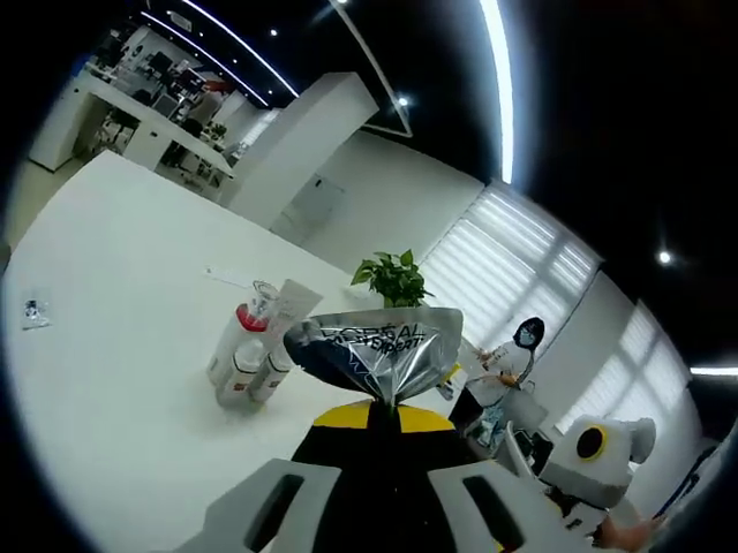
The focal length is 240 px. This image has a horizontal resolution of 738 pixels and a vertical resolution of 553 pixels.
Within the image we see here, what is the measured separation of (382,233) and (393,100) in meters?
1.73

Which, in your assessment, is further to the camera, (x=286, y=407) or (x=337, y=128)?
(x=337, y=128)

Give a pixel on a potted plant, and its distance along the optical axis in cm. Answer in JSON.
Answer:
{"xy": [393, 277], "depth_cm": 110.8}

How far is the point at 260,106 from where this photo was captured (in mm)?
4505

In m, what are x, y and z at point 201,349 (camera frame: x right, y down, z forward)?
(-0.273, 0.088, 0.291)

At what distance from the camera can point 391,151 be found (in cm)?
323.1

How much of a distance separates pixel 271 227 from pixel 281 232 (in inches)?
10.52

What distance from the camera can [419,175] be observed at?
116.68 inches

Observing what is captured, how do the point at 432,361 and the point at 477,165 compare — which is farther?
the point at 477,165

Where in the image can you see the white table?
[115,346]

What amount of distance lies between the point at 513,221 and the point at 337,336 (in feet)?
9.47

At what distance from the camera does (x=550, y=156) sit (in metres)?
1.71

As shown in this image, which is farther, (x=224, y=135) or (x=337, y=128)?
(x=224, y=135)

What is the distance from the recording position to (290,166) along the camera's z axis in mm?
2457

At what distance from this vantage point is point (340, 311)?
0.96 m

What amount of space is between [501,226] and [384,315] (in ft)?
9.22

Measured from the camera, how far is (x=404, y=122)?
269.4 cm

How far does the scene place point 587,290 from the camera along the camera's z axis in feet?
6.40

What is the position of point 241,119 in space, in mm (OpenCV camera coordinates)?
(-3501, -4360, 4226)

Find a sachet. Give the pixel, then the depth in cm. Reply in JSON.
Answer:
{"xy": [377, 346], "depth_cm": 11.2}
